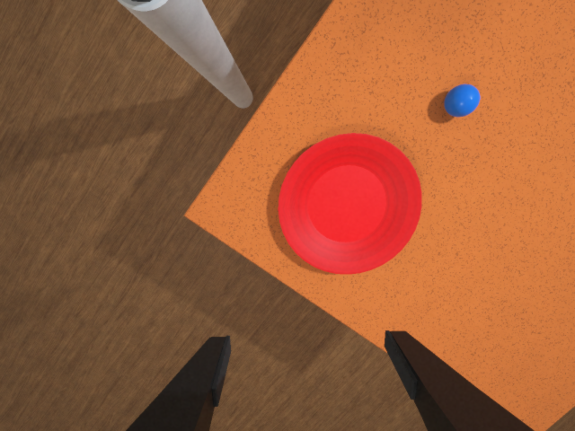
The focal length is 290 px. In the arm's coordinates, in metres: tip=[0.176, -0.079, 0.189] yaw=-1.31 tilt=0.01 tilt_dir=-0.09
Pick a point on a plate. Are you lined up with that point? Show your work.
Plate: pixel (349, 203)
Where the gripper would land: (288, 204)
Offset right in the picture ~ 0.089 m
Offset up in the picture ~ -0.003 m
Picture right, in the arm's axes = (cos(yaw), sin(yaw)) = (cos(-1.31), sin(-1.31)) = (0.258, -0.966)
Picture up, in the arm's axes = (-sin(yaw), cos(yaw)) = (0.966, 0.258)
Move = offset right * picture right + offset up * picture up = 0.089 * (0.258, -0.966) + (-0.003) * (0.966, 0.258) = (0.020, -0.087) m
Goal = tip + move = (0.176, -0.079) + (0.020, -0.087) = (0.196, -0.166) m
Distance to move = sqrt(0.020**2 + (-0.087)**2) = 0.089 m
Lined up (within 0.02 m)? 0.089 >= 0.02, so no
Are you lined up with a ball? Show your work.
Ball: pixel (462, 101)
Where the gripper would land: (288, 204)
Offset right in the picture ~ 0.217 m
Offset up in the picture ~ 0.130 m
Picture right, in the arm's axes = (cos(yaw), sin(yaw)) = (cos(-1.31), sin(-1.31)) = (0.258, -0.966)
Picture up, in the arm's axes = (-sin(yaw), cos(yaw)) = (0.966, 0.258)
Move = offset right * picture right + offset up * picture up = 0.217 * (0.258, -0.966) + 0.130 * (0.966, 0.258) = (0.182, -0.176) m
Goal = tip + move = (0.176, -0.079) + (0.182, -0.176) = (0.358, -0.255) m
Distance to move = sqrt(0.182**2 + (-0.176)**2) = 0.253 m
Lined up (within 0.02 m)? 0.253 >= 0.02, so no
